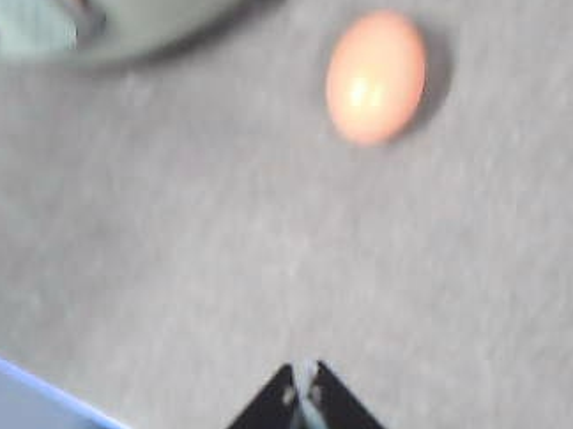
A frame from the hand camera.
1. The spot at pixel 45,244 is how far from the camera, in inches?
16.0 inches
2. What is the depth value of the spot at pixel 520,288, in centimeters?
33.4 centimeters
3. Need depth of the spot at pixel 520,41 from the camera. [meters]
0.364 meters
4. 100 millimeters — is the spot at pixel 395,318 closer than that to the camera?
no
